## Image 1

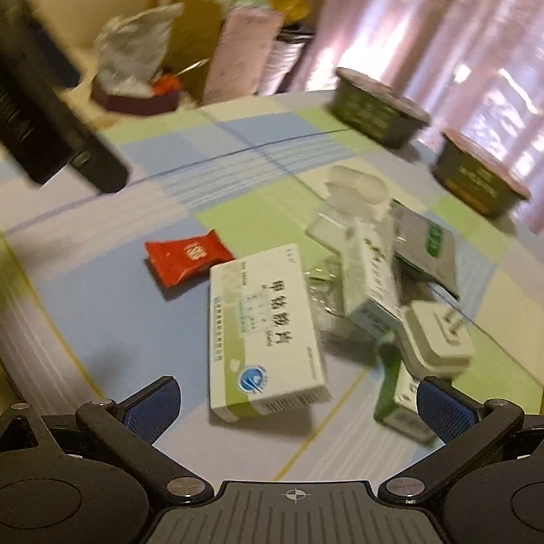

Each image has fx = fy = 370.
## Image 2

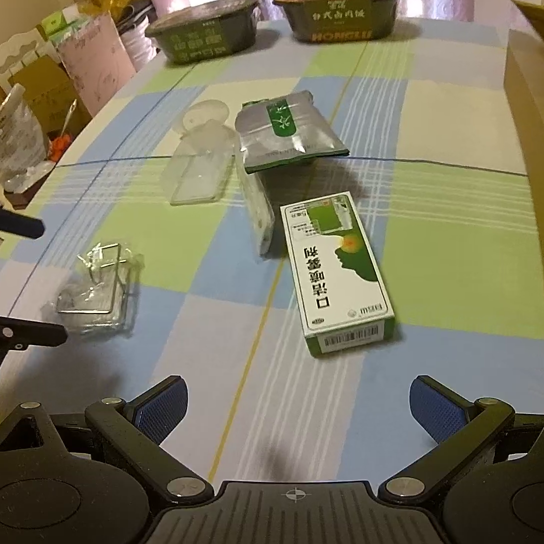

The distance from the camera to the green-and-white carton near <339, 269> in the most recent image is 24.0 cm.
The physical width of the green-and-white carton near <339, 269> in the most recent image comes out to 5.5 cm.
